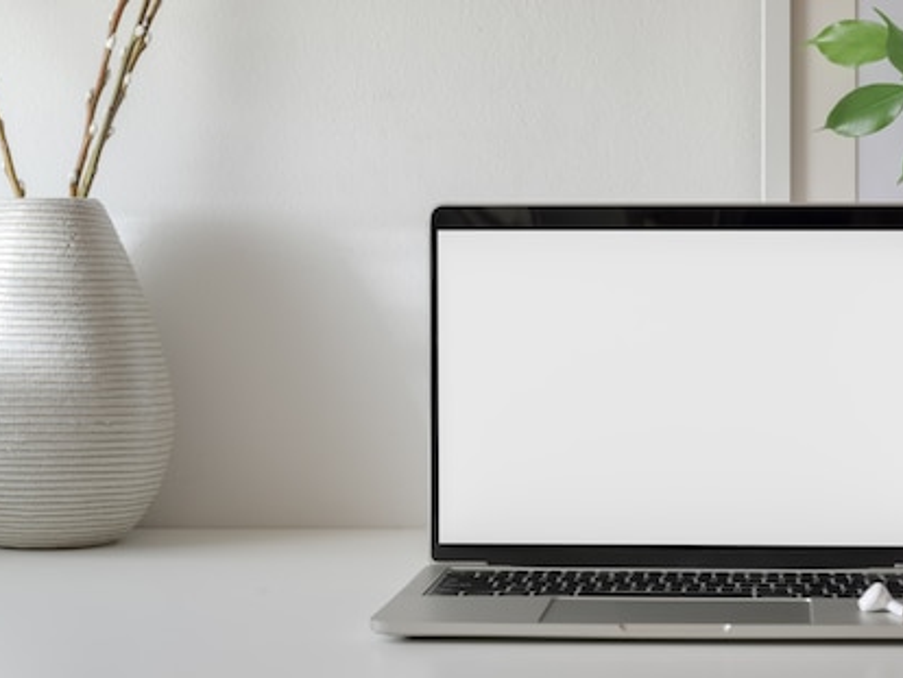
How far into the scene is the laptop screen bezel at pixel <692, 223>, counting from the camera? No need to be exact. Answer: Estimated at 155 centimetres.
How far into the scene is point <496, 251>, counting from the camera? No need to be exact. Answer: Estimated at 156 centimetres.
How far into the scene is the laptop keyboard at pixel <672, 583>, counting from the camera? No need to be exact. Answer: Estimated at 148 centimetres.
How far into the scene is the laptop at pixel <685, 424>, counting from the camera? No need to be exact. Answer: Estimated at 156 centimetres.
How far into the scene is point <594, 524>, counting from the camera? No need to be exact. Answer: Estimated at 155 centimetres.
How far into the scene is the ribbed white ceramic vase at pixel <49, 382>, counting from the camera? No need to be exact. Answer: Estimated at 166 centimetres.
